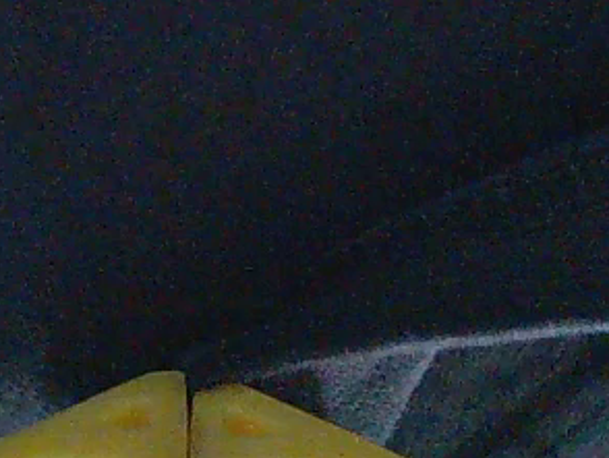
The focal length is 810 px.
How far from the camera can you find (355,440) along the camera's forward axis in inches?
3.14

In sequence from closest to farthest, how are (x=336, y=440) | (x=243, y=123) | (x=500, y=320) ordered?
(x=336, y=440) < (x=500, y=320) < (x=243, y=123)

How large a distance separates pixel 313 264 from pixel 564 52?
0.057m

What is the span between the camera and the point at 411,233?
0.453 feet

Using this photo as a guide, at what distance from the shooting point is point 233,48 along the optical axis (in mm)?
142

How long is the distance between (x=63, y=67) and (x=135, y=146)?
19 millimetres

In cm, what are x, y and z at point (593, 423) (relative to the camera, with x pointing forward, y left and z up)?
(15.3, -4.9, -3.3)

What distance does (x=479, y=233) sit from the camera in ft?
0.444

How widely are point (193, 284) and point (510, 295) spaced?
0.052m

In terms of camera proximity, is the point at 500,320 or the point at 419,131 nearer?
the point at 500,320

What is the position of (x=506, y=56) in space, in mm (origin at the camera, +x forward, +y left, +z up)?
(145, -35, 30)

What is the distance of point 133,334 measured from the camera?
5.55 inches

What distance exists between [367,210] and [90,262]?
49 mm

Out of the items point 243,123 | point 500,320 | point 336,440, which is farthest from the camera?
point 243,123

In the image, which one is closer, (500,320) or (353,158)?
(500,320)

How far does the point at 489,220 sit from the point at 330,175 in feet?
0.090

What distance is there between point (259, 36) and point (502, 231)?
0.171 ft

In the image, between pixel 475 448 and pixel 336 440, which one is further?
pixel 475 448

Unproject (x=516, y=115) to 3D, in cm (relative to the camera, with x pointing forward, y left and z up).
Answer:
(14.5, -3.6, 2.0)

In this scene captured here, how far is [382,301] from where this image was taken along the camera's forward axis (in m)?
0.127

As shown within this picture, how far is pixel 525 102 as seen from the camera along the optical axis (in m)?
0.145

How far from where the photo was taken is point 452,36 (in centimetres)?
14.4

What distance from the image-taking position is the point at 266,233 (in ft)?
0.471
